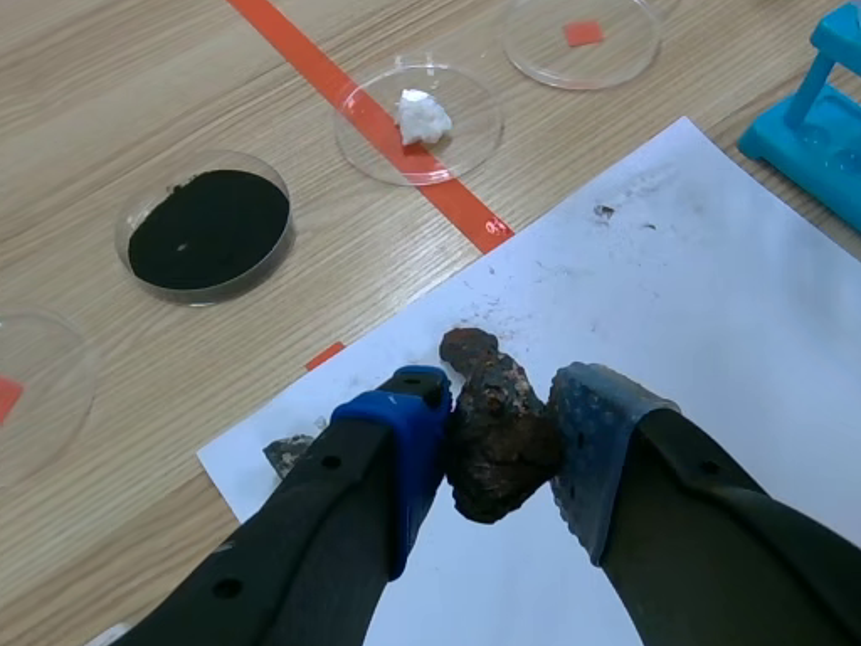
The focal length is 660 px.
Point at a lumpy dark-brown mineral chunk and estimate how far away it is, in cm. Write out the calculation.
Location: (488, 426)
Opposite edges: (450, 427), (556, 421)
Apparent size = sqrt((556 - 450)^2 + (427 - 421)^2) = 106 px
Real size ≈ 2.3 cm
Depth = focal length * real size / apparent size = 660 * 2.3 / 106 = 14.3 cm
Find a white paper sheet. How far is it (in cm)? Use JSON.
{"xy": [703, 369], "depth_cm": 29.1}
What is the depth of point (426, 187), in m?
0.342
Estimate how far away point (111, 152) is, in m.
0.364
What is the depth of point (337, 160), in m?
0.353
